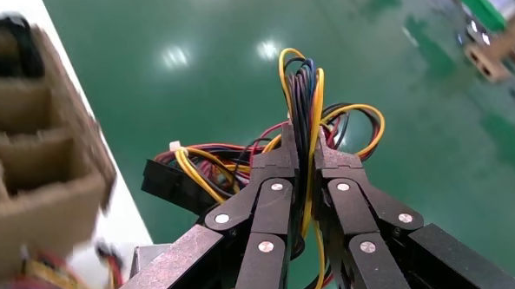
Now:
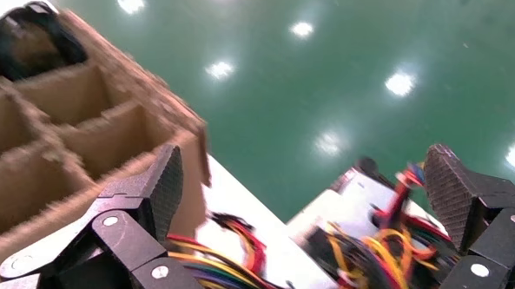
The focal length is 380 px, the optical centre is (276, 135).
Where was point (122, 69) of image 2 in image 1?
[69, 101]
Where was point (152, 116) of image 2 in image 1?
[78, 150]
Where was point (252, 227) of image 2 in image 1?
[123, 269]
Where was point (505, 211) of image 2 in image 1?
on the gripper
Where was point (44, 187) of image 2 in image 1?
out of view
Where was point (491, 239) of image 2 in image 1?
on the gripper
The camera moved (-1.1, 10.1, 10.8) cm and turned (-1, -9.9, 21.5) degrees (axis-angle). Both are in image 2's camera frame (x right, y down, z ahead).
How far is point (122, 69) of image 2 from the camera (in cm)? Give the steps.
Match in image 1: (69, 101)
Lens distortion: small
Corrected for the turn = (69, 101) rotated by (1, 9.9, -21.5) degrees = (147, 158)
Parallax in y = 158 - 69 = 89 px
Pixels from centre = 158 - 135 = 23 px
Depth = (focal length * move down - pixels from centre * move ahead) / parallax = (380 * 10.1 - 23 * 10.8) / 89 = (3838 - 248.4) / 89 = 3589.6 / 89 = 40.3 cm
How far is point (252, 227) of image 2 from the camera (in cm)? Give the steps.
Match in image 1: (123, 269)
Lens distortion: small
Corrected for the turn = (123, 269) rotated by (1, 9.9, -21.5) degrees = (249, 289)
Parallax in y = 289 - 227 = 62 px
Pixels from centre = 289 - 135 = 154 px
Depth = (focal length * move down - pixels from centre * move ahead) / parallax = (380 * 10.1 - 154 * 10.8) / 62 = (3838 - 1663.2) / 62 = 2174.8 / 62 = 35.1 cm
